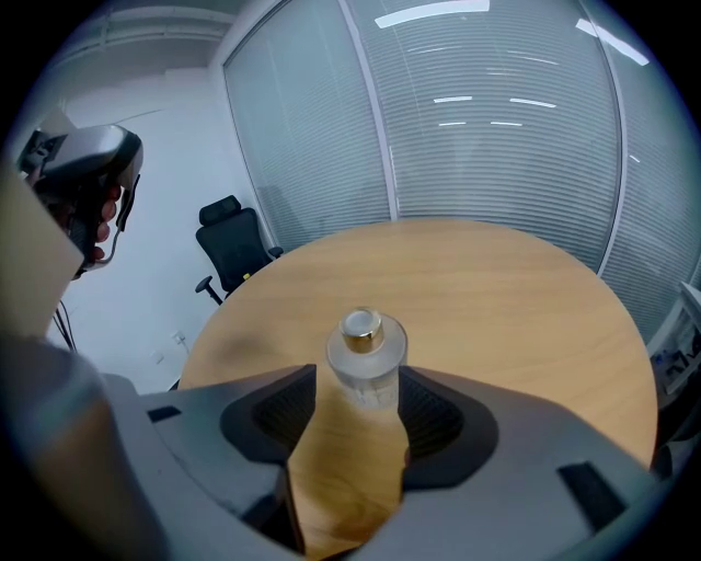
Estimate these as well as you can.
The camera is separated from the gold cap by 111 mm.
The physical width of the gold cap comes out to 29 mm.
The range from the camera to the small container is 112 mm.
